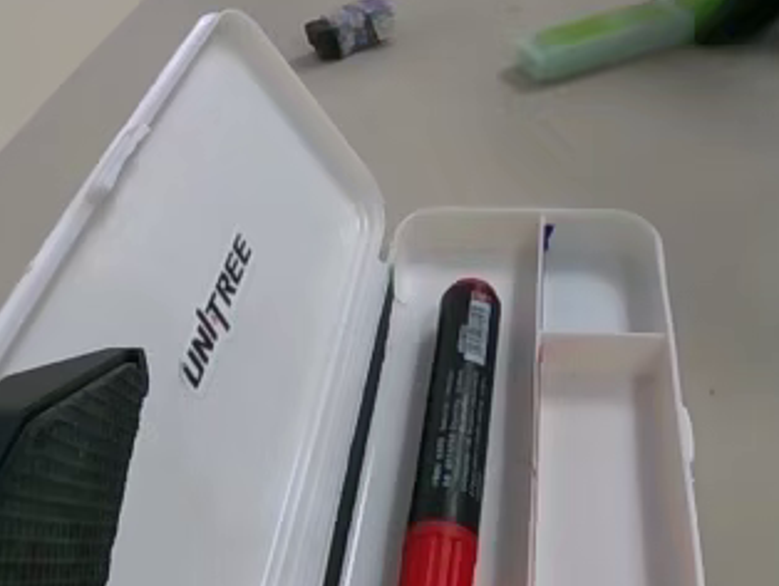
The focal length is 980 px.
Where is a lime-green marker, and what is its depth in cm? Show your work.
Location: (618, 36)
Opposite edges: (519, 64), (717, 7)
Size in pixels = √((717 - 519)² + (64 - 7)²) = 206 px
Actual size ≈ 9.4 cm
Depth = focal length · actual size / size in pixels = 980 · 9.4 / 206 = 44.7 cm
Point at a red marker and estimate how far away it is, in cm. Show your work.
Location: (447, 497)
Opposite edges: (417, 472), (481, 481)
Size in pixels = √((481 - 417)² + (481 - 472)²) = 65 px
Actual size ≈ 1.6 cm
Depth = focal length · actual size / size in pixels = 980 · 1.6 / 65 = 24.1 cm
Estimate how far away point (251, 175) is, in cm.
27.2
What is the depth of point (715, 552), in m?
0.24
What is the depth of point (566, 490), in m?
0.25
